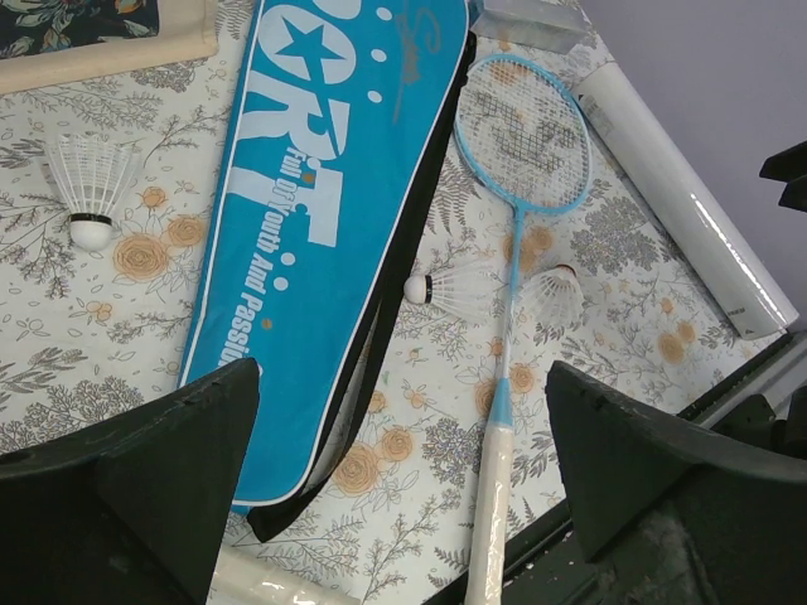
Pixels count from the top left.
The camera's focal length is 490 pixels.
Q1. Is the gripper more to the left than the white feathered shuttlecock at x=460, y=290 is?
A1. yes

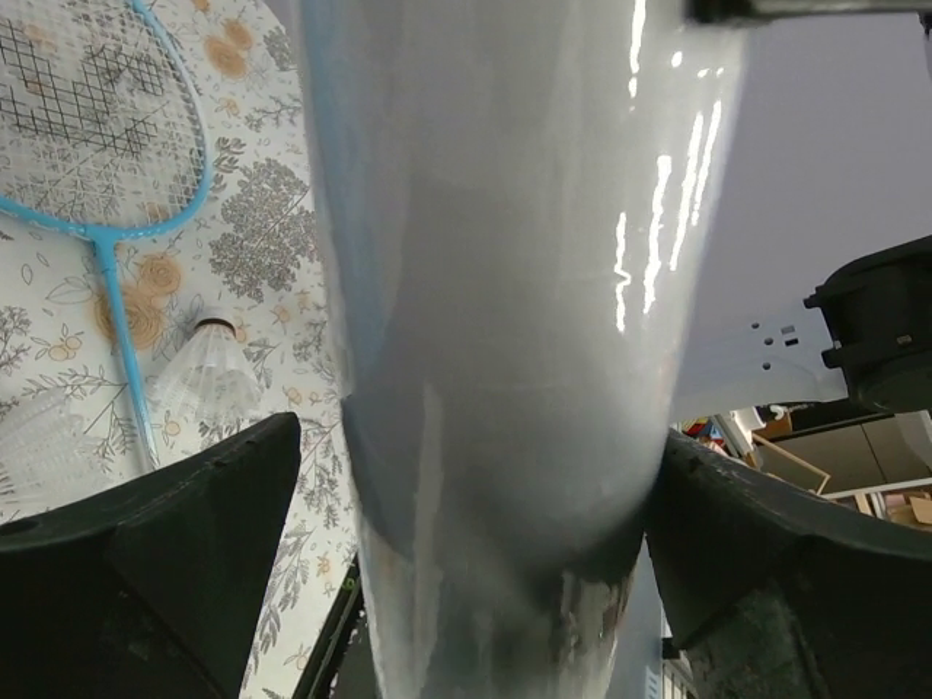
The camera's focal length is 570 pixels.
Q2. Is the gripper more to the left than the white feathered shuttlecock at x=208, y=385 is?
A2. no

